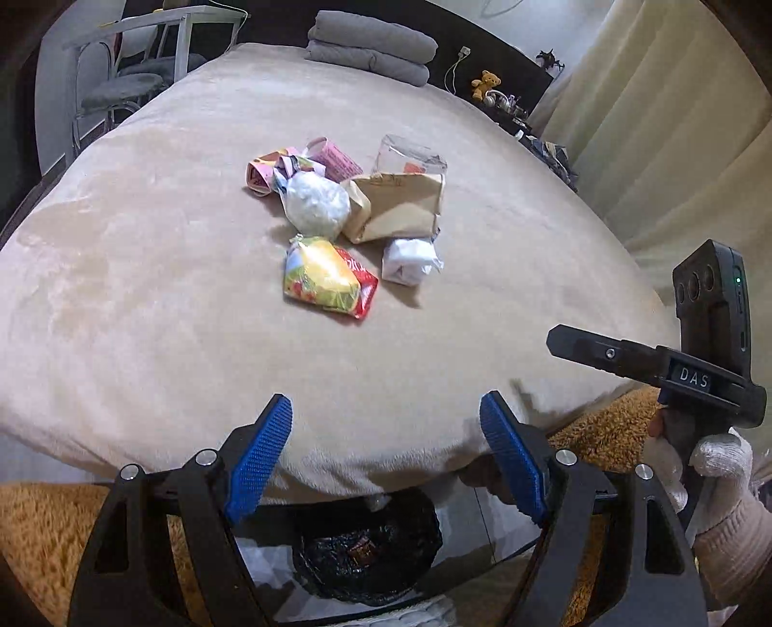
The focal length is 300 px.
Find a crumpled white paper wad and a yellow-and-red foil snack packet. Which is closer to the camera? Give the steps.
Crumpled white paper wad: pixel (410, 260), depth: about 21.4 cm
Yellow-and-red foil snack packet: pixel (331, 279), depth: about 19.1 cm
Compare the depths: 19.1 < 21.4
Answer: yellow-and-red foil snack packet
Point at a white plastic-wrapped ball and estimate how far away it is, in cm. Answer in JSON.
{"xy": [316, 203], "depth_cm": 19.1}
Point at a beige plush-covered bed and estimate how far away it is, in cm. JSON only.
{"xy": [144, 289], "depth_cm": 14.6}
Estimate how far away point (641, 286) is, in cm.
67.4
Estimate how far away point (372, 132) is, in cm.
42.5
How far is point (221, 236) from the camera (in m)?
0.197
